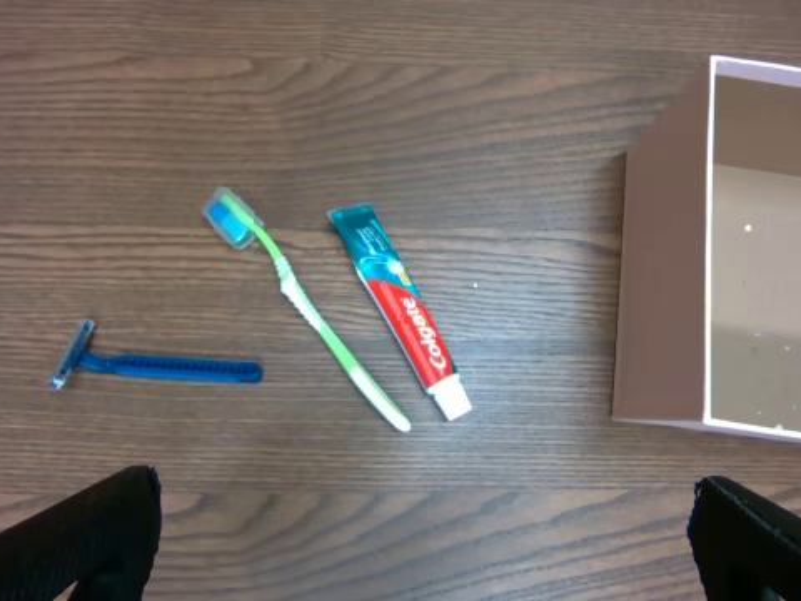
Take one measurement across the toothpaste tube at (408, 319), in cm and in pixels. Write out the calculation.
Real size ≈ 14.3 cm
Edge pixels: (347, 208), (460, 414)
Size in the image = √((460 - 347)² + (414 - 208)²) = 235 px
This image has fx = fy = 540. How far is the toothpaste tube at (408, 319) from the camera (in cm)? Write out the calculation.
Distance from the camera = focal length × real size / size in the image = 540 × 14.3 / 235 = 32.9 cm
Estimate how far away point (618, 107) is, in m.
0.377
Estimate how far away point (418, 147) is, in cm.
36.1
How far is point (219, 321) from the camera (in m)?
0.329
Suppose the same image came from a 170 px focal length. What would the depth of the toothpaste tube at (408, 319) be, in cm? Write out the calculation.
Distance from the camera = focal length × real size / size in the image = 170 × 14.3 / 235 = 10.3 cm
